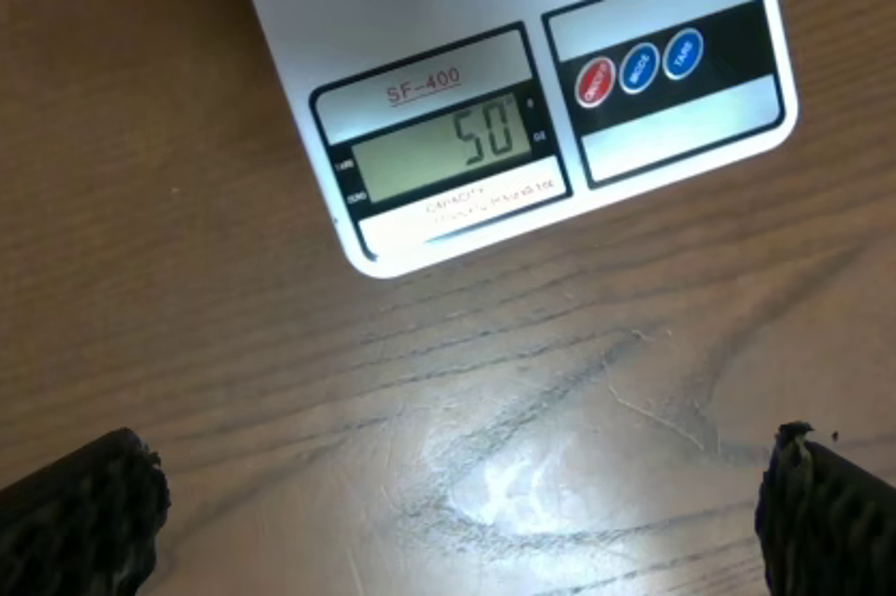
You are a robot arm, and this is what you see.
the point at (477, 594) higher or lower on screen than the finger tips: lower
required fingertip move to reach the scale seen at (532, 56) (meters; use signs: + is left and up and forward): -0.020, 0.029, 0.140
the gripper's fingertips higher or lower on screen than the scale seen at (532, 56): lower
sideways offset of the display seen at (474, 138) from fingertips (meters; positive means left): -0.003
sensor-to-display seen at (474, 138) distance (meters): 0.211
